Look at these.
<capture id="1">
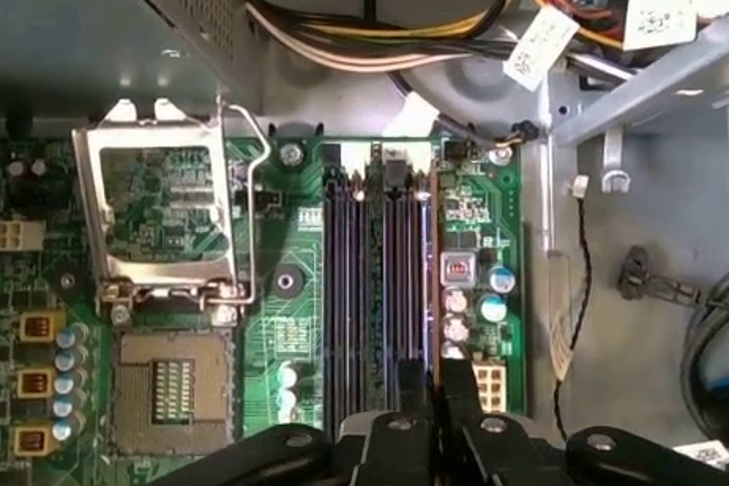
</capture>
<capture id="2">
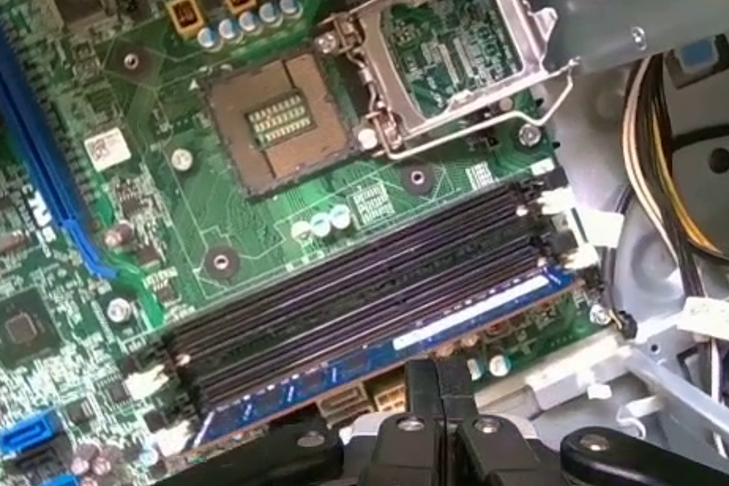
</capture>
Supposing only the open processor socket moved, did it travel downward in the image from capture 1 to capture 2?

no

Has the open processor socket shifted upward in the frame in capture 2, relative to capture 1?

yes

